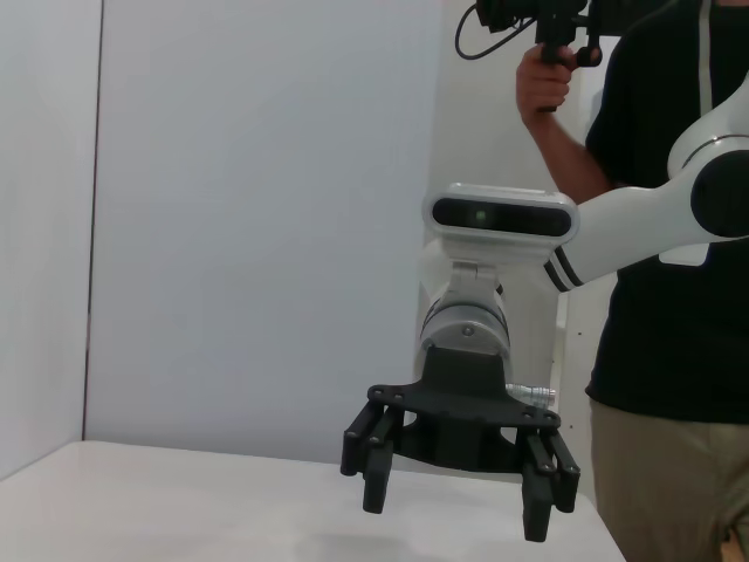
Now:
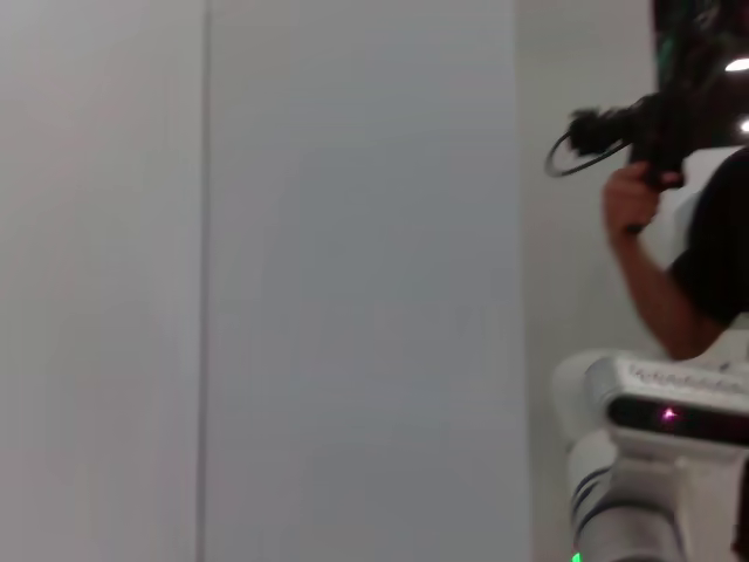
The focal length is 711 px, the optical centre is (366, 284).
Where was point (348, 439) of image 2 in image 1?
[244, 255]
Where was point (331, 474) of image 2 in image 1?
[225, 287]
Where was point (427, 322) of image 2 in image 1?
[335, 146]
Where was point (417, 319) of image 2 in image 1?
[325, 141]
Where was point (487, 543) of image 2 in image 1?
[368, 362]
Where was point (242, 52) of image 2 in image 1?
out of view
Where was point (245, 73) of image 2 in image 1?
out of view
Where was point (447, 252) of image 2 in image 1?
[363, 74]
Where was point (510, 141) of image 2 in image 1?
out of view
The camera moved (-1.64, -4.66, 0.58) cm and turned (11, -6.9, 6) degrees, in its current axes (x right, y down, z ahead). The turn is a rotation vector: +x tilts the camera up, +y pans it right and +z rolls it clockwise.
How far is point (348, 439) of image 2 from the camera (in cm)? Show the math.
Match in image 1: (244, 255)
Lens distortion: small
Corrected for the turn = (244, 255) rotated by (-11, 6.9, -6) degrees = (335, 400)
Shift in y = 400 - 439 = -39 px
Pixels from centre = 400 - 284 = 116 px
Depth = (focal length × move down - pixels from centre × move ahead) / shift = (711 × (-4.66) - 116 × 0.58) / (-39) = (-3313.26 - 67.28) / (-39) = -3380.54 / (-39) = 86.7 cm
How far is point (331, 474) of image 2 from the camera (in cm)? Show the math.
Match in image 1: (225, 287)
Lens distortion: small
Corrected for the turn = (225, 287) rotated by (-11, 6.9, -6) degrees = (319, 435)
Shift in y = 435 - 474 = -39 px
Pixels from centre = 435 - 284 = 151 px
Depth = (focal length × move down - pixels from centre × move ahead) / shift = (711 × (-4.66) - 151 × 0.58) / (-39) = (-3313.26 - 87.58) / (-39) = -3400.84 / (-39) = 87.2 cm
